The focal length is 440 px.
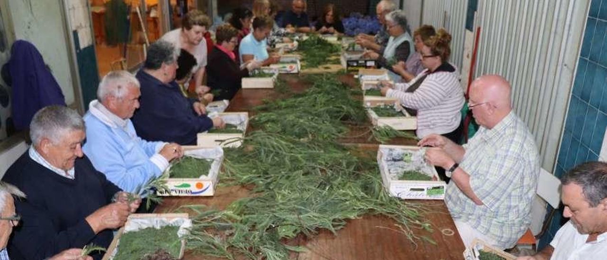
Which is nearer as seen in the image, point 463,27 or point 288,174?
point 288,174

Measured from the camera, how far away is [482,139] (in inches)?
107

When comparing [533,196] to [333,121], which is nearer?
[533,196]

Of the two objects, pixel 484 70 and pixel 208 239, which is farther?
pixel 484 70

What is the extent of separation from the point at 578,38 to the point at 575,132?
635 millimetres

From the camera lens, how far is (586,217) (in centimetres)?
190

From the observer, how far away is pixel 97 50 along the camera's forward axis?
19.5ft

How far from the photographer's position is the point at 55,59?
4805 mm

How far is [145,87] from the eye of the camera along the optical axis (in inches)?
136

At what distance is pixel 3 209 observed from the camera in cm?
178

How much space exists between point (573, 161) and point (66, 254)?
307 centimetres

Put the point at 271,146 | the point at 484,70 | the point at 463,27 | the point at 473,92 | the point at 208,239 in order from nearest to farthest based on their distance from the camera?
1. the point at 208,239
2. the point at 473,92
3. the point at 271,146
4. the point at 484,70
5. the point at 463,27

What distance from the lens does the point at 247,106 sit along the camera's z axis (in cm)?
455

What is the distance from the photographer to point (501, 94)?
256 cm

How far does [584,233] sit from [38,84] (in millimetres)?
4292

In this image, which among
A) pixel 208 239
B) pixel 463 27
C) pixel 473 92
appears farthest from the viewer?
pixel 463 27

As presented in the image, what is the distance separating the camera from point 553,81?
10.6 ft

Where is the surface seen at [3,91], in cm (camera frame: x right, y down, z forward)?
(-274, -35, 404)

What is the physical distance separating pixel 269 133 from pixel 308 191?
1033 mm

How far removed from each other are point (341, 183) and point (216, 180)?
79 cm

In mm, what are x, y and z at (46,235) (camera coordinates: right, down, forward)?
(-1254, 512, 2154)

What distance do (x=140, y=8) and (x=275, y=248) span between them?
6427 mm

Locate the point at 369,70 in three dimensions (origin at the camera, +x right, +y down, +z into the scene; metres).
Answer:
(0.85, -0.77, 5.73)
